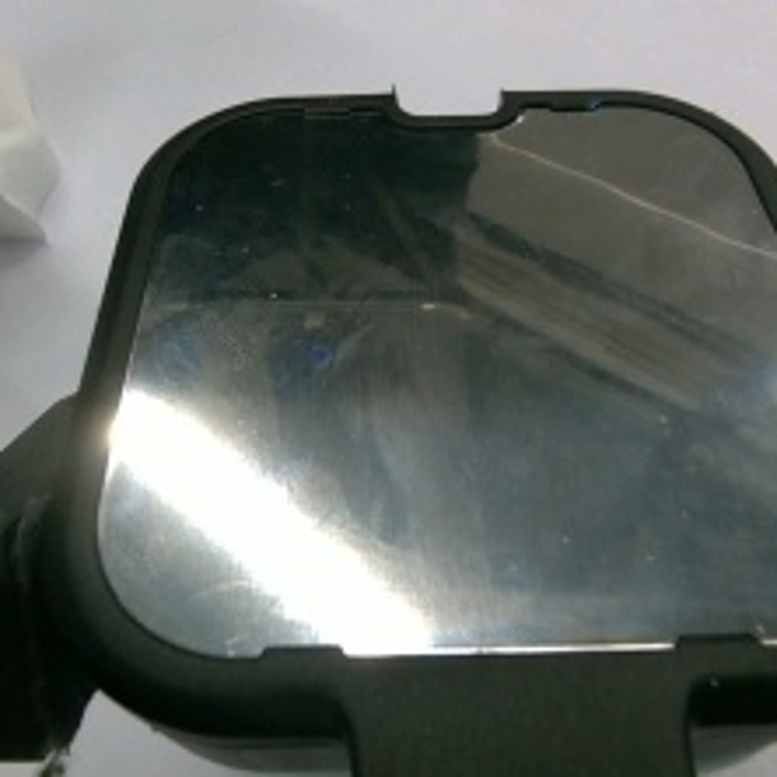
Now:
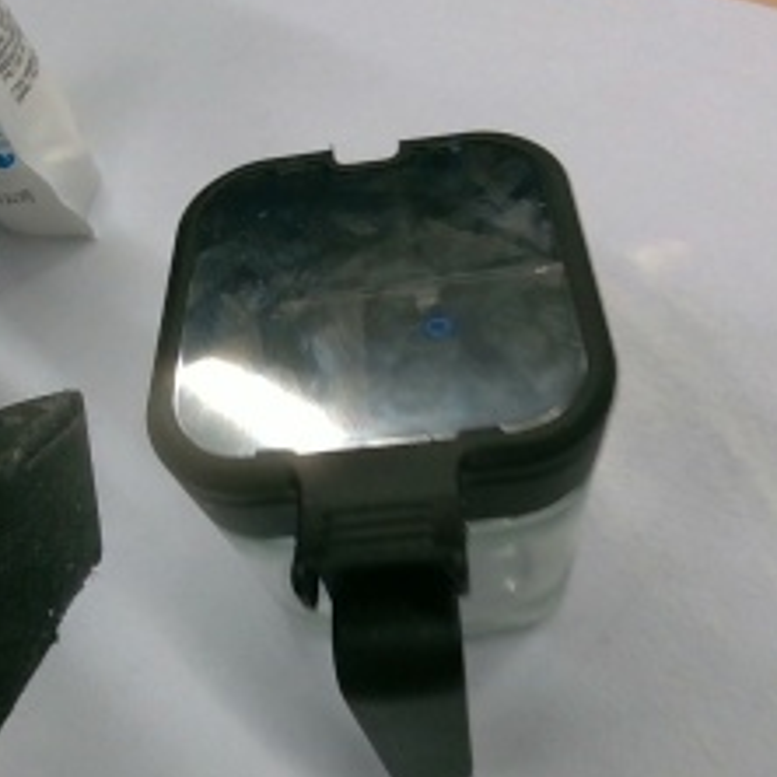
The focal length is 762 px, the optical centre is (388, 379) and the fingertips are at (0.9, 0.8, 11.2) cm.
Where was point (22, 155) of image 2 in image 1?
out of view
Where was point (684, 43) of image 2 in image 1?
[754, 41]
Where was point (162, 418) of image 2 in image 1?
[72, 557]
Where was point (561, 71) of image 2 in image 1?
[611, 66]
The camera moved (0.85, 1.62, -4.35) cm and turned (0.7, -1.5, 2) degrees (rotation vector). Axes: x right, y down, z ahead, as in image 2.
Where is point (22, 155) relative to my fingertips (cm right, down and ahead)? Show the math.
In image 1: out of view, so can't triangulate
Depth ≈ 24.3 cm
Right of the camera = (x - centre x) · depth / focal length = (22 - 388) · 24.3 / 762 = -11.7 cm
Down from the camera = (y - centre y) · depth / focal length = (155 - 379) · 24.3 / 762 = -7.1 cm
Offset = (right, down, depth) - fingertips = (-11.7, -7.1, 24.3) - (0.9, 0.8, 11.2) = (-12.6, -7.9, 13.1) cm
Between the fingers? no
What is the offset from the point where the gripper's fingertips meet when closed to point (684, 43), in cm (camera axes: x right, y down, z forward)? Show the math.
In image 1: (754, 41)
Lens distortion: small
Corrected for the turn = (754, 41) rotated by (-0.7, 1.5, -2) degrees = (765, 35)
Shift in x = 765 - 684 = 81 px
Pixels from centre = 765 - 388 = 377 px
Depth = (focal length · move right - pixels from centre · move ahead) / shift = (762 · 0.85 - 377 · (-4.35)) / 81 = (647.7 - (-1639.95)) / 81 = 2287.65 / 81 = 28.2 cm
Right of the camera ≈ 11.1 cm
Down from the camera ≈ -12.6 cm
Offset = (right, down, depth) - fingertips = (11.1, -12.6, 28.2) - (0.9, 0.8, 11.2) = (10.2, -13.4, 17.0) cm
Between the fingers? no
